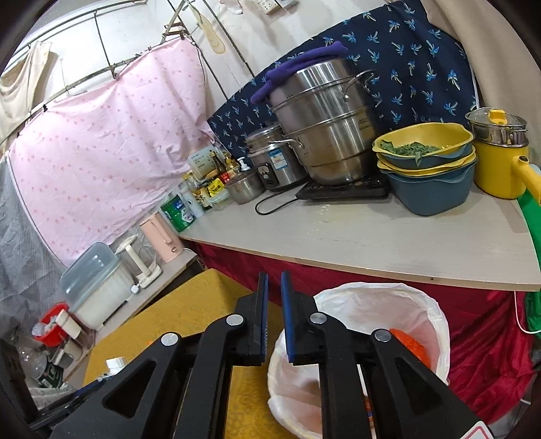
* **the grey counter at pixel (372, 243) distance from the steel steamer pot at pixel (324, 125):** 28.6 cm
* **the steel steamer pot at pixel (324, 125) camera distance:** 43.6 cm
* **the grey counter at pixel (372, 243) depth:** 36.2 cm
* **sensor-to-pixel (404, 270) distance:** 27.4 cm
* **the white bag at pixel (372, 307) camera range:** 30.8 cm
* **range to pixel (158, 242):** 92.8 cm
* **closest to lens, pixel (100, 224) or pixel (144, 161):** pixel (100, 224)
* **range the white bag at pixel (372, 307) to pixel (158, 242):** 96.0 cm
